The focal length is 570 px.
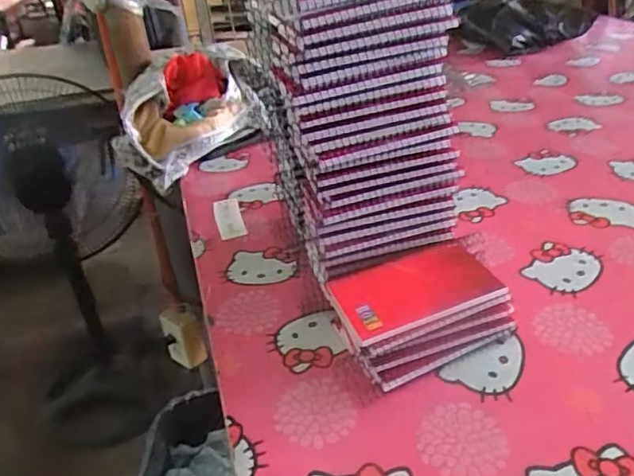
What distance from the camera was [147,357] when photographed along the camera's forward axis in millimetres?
1724

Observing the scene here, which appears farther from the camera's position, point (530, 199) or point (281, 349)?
point (530, 199)

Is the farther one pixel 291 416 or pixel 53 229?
pixel 53 229

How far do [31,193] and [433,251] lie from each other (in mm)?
1135

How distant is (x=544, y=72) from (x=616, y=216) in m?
0.601

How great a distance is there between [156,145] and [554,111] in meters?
0.662

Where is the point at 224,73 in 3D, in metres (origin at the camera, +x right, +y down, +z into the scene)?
(-0.154, -0.276, 0.967)

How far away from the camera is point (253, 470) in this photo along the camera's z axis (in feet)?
1.342

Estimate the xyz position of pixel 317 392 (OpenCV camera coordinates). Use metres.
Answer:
(0.001, 0.125, 0.463)

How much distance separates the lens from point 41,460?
1.665 meters

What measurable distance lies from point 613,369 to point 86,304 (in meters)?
1.319

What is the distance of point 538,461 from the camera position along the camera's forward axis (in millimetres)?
380

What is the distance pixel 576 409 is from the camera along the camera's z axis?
0.409 metres

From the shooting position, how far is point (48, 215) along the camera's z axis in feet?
4.484

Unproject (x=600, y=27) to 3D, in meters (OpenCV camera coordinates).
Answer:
(0.752, -0.559, 1.459)

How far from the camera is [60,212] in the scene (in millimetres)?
1350

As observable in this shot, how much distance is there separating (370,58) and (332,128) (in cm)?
6.3

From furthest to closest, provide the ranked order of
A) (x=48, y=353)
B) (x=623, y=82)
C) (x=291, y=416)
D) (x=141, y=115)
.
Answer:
(x=48, y=353) > (x=623, y=82) > (x=141, y=115) > (x=291, y=416)

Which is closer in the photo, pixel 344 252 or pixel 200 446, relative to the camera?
pixel 344 252

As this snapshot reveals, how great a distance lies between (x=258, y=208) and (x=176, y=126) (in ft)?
0.830

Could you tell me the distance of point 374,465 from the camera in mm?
395

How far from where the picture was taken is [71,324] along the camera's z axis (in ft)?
6.181

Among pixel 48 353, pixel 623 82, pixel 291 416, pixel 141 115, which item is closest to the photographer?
pixel 291 416
